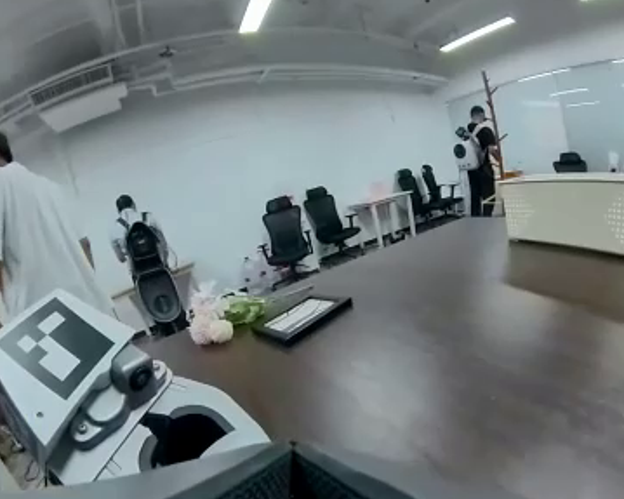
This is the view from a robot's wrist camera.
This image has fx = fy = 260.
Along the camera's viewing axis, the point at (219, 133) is 3.45m out.
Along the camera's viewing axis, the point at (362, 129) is 4.29m out.
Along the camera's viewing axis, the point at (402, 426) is 0.18m out.
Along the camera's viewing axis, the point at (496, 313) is 0.31m out.
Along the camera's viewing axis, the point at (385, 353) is 0.29m out.
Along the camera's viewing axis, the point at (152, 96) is 3.10m out.
